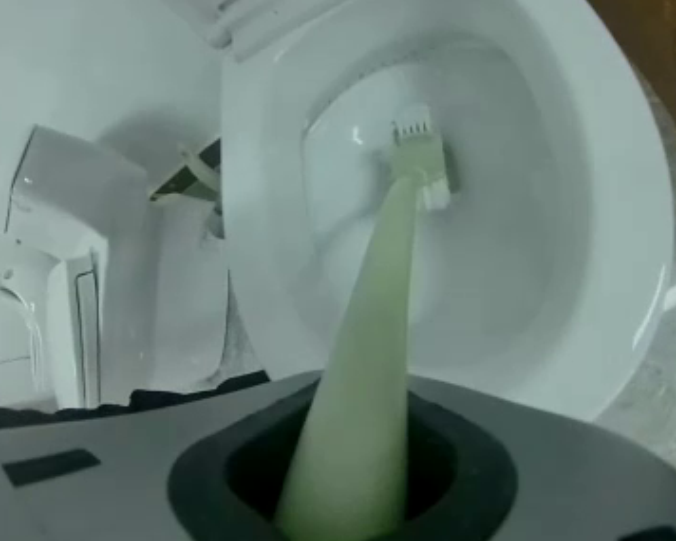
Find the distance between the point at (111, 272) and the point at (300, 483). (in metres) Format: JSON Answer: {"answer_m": 0.676}
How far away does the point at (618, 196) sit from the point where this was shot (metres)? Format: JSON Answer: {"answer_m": 0.110}
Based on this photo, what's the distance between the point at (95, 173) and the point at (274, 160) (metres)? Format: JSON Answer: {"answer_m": 0.520}
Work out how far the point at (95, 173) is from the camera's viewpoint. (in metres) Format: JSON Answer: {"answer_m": 0.495}
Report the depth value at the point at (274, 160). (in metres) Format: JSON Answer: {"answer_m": 0.270}
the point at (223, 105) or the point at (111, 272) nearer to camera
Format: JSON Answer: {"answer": "point at (223, 105)"}
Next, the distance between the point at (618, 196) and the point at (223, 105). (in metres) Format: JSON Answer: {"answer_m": 0.364}
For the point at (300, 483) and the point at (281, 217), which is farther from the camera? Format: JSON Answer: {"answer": "point at (281, 217)"}
